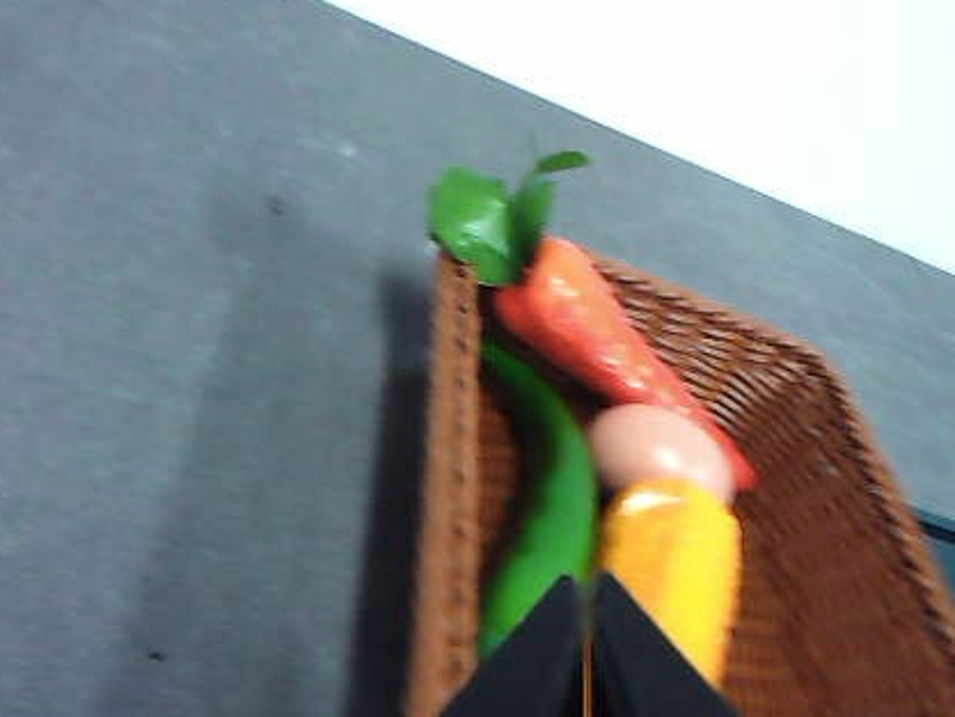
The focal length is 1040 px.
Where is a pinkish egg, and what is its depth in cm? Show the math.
Location: (640, 443)
Edges: (590, 443), (724, 457)
Apparent size = sqrt((724 - 590)^2 + (457 - 443)^2) = 135 px
True size ≈ 5.2 cm
Depth = focal length * true size / apparent size = 1040 * 5.2 / 135 = 40.1 cm
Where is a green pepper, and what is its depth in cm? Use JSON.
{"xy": [553, 546], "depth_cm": 32.3}
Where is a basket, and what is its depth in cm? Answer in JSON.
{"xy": [857, 670], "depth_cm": 36.8}
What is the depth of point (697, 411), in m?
0.43
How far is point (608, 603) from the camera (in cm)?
11.2
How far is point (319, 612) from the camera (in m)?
0.32
